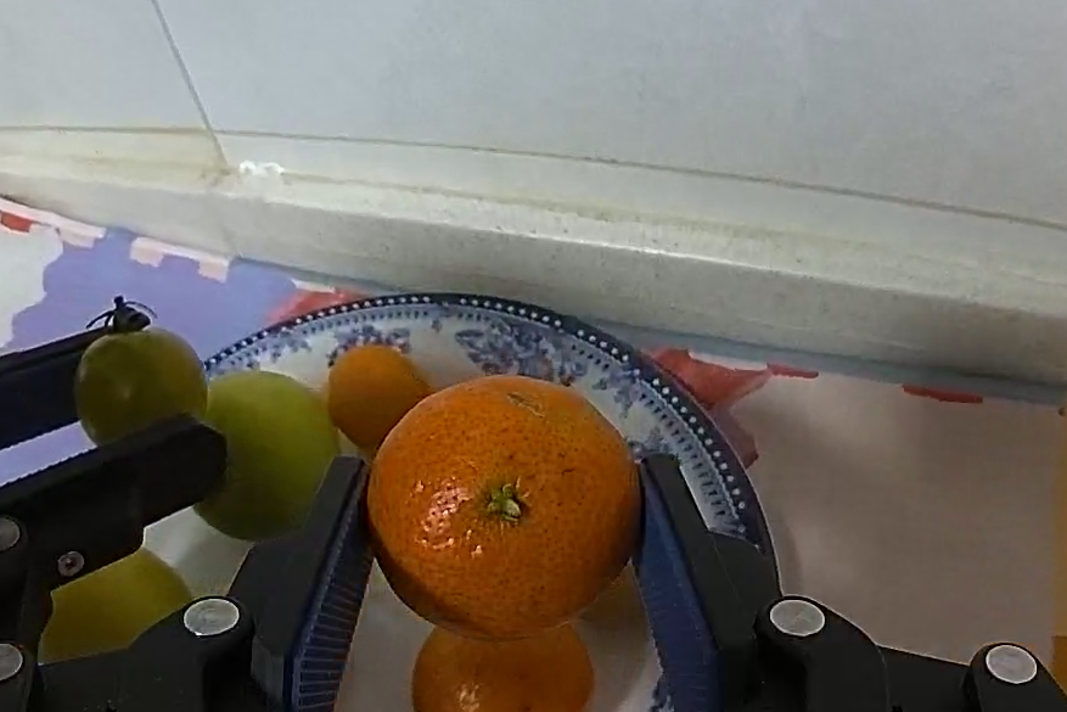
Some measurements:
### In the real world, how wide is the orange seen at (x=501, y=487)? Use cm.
3.9

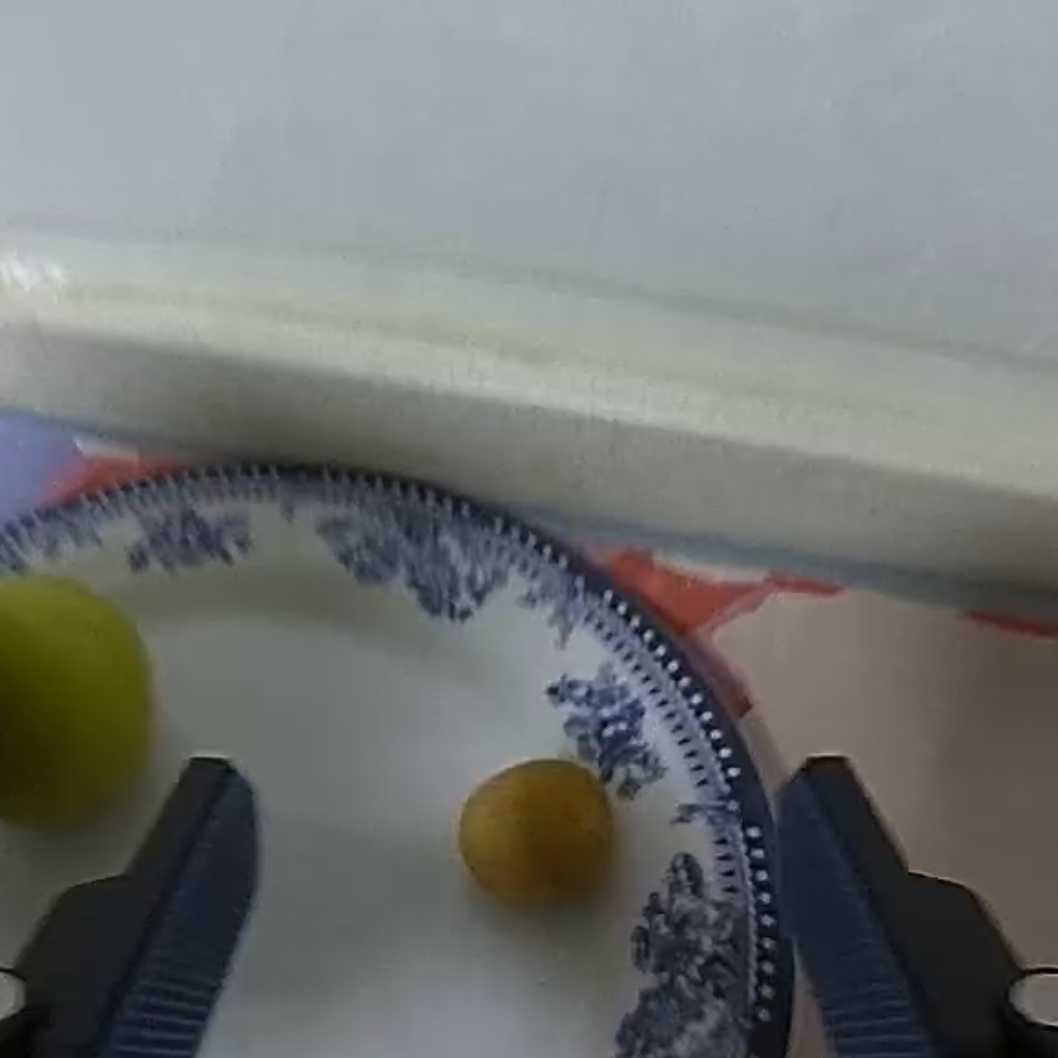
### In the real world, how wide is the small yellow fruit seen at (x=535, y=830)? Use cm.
2.7

